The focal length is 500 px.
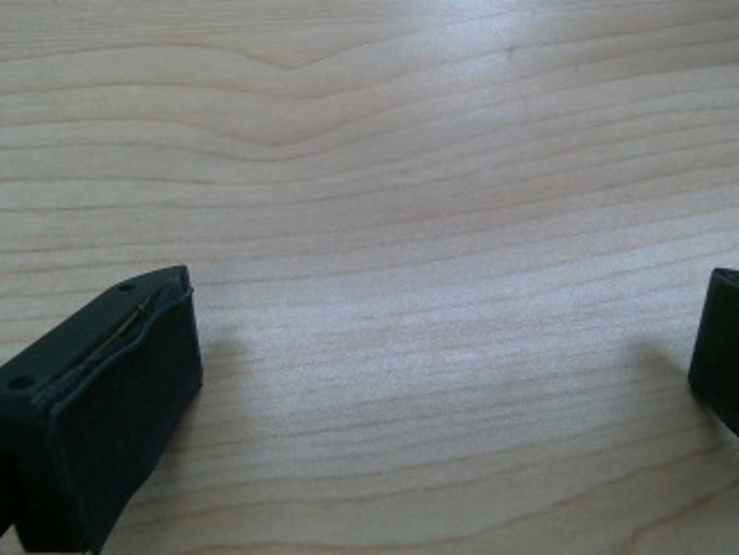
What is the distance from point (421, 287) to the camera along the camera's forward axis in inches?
5.48

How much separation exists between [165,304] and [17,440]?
2.9 cm

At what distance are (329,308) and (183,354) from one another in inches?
2.03

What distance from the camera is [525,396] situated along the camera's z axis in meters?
0.125

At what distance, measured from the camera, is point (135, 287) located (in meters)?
0.086

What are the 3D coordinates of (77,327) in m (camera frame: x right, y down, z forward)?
(-0.043, 0.007, 0.075)

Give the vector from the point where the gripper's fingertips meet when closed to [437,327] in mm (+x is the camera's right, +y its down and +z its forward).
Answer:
(3, 7, 22)

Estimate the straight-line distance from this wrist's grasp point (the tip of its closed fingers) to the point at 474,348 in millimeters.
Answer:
26

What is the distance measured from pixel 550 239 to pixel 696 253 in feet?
0.139

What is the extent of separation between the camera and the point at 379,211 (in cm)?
15.1

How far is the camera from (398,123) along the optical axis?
0.542ft

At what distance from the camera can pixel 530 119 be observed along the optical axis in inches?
6.46

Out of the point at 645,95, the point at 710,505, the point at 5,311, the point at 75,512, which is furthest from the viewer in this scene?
the point at 645,95

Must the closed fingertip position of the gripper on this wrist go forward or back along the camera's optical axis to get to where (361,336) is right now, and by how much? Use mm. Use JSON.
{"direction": "forward", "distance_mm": 22}

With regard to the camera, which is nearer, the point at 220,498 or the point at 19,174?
the point at 220,498

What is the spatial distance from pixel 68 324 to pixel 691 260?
0.501ft

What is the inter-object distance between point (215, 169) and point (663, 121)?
0.148m

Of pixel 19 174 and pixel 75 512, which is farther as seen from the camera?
pixel 19 174

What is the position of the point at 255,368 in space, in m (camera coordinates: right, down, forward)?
(-0.030, 0.024, 0.131)

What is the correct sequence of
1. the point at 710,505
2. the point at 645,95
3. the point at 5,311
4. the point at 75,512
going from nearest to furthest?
the point at 75,512 → the point at 710,505 → the point at 5,311 → the point at 645,95

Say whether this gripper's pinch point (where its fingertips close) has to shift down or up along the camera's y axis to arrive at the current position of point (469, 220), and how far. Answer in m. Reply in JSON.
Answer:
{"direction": "up", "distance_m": 0.023}

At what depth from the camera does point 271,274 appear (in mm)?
143

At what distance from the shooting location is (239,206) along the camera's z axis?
153 millimetres

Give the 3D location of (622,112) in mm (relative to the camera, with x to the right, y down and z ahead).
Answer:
(85, -56, 164)

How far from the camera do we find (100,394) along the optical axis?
7.0 centimetres

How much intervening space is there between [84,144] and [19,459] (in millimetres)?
133

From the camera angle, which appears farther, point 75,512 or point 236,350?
point 236,350
